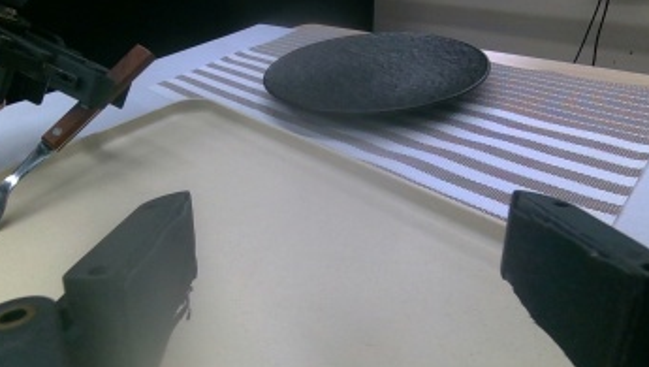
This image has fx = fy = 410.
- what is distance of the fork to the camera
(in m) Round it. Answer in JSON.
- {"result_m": 0.29}
